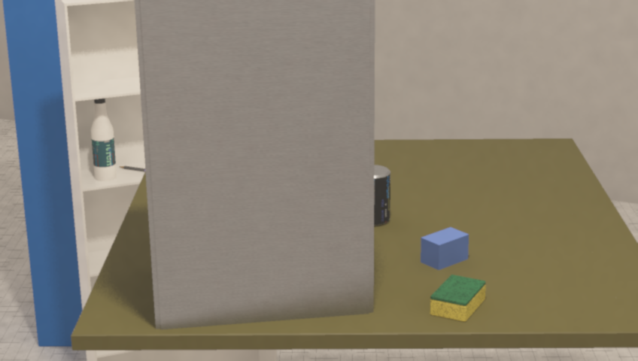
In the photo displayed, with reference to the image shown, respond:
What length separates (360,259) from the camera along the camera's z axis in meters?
1.978

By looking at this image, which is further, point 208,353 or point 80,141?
point 208,353

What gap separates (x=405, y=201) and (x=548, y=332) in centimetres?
64.4

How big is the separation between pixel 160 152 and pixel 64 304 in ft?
6.951

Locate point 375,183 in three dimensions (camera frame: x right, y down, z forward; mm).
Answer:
(114, 5, 2352)

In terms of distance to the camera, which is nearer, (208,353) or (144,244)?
(144,244)

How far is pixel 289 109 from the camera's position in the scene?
6.141 feet

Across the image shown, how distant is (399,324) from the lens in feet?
6.484

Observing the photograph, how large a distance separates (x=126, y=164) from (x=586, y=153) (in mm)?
2464

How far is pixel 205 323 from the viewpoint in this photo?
1.976 metres

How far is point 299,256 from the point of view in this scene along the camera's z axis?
196.1 cm

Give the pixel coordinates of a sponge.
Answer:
[457,298]

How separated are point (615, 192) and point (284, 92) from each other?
351.6cm

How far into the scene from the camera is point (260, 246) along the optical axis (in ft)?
6.378

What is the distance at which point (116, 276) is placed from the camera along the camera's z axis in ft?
7.130

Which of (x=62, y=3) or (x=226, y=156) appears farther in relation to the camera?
(x=62, y=3)

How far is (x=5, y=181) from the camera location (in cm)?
544.1

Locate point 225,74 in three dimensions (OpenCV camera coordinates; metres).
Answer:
(-0.146, -0.165, 1.838)
